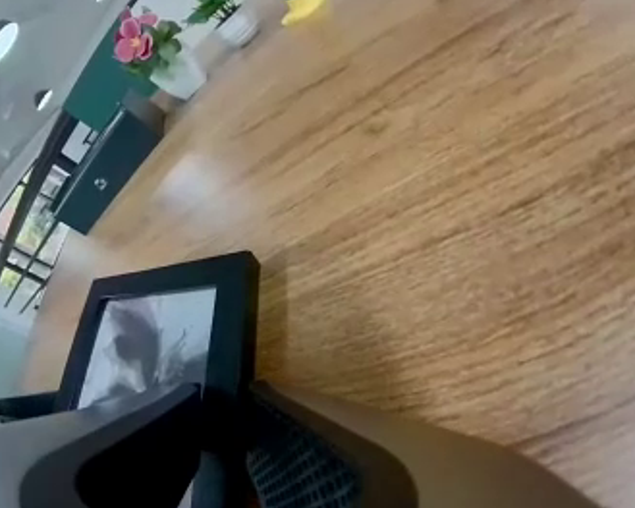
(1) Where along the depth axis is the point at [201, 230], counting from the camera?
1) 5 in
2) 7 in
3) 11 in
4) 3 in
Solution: 2) 7 in
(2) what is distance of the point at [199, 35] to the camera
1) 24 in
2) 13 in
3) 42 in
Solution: 1) 24 in
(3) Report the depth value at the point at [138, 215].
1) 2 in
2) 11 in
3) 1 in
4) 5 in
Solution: 2) 11 in
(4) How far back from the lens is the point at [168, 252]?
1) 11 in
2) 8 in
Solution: 2) 8 in
